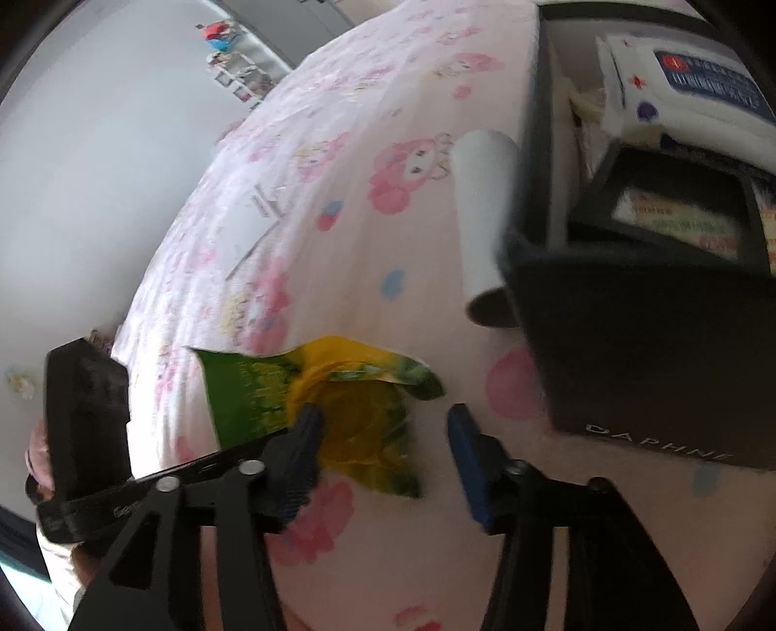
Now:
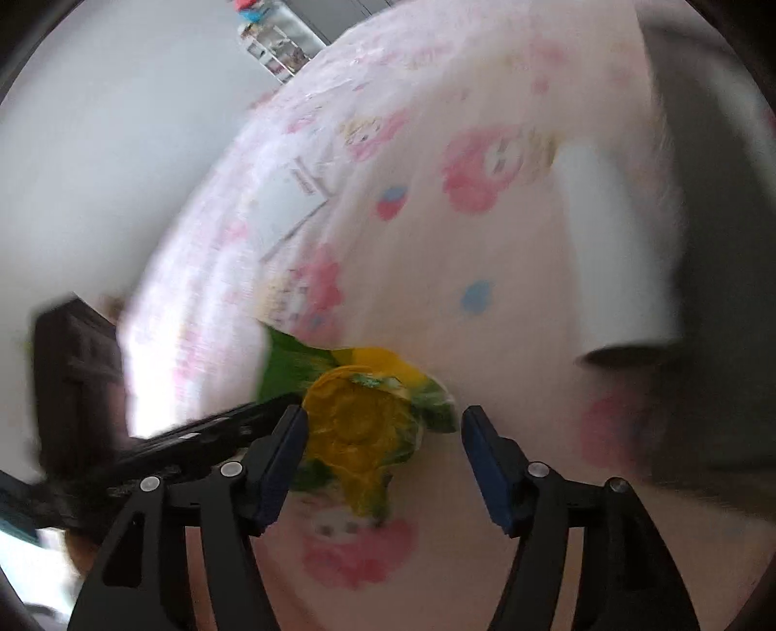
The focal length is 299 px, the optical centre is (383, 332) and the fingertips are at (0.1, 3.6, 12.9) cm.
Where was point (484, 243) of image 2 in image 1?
[399, 237]
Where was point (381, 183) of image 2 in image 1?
[324, 199]
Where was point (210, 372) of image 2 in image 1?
[184, 380]
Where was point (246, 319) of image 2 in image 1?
[214, 330]
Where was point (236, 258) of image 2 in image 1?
[206, 279]
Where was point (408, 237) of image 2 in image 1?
[341, 242]
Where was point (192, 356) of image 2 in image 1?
[169, 369]
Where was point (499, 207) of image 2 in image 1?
[413, 205]
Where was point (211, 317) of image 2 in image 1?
[185, 333]
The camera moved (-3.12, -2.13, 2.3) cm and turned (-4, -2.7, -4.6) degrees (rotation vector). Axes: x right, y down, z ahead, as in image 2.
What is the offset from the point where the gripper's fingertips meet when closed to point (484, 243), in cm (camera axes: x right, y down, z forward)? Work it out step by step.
Match in image 1: (399, 237)
Lens distortion: too large to triangulate
Depth by eye ≈ 14.9 cm
Right of the camera ≈ 5.4 cm
Down from the camera ≈ -4.8 cm
From the fingertips = (right, down, depth) - fingertips = (5.4, -4.8, 14.9) - (0.1, 3.6, 12.9) = (5.3, -8.4, 2.0) cm
Is that point where the fingertips would close? no
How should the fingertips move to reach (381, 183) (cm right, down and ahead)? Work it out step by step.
Match in image 1: (324, 199)
Lens distortion: too large to triangulate
Depth by eye ≈ 21.9 cm
Right of the camera ≈ -0.1 cm
Down from the camera ≈ -11.9 cm
From the fingertips = (right, down, depth) - fingertips = (-0.1, -11.9, 21.9) - (0.1, 3.6, 12.9) = (-0.2, -15.5, 9.0) cm
Is that point where the fingertips would close? no
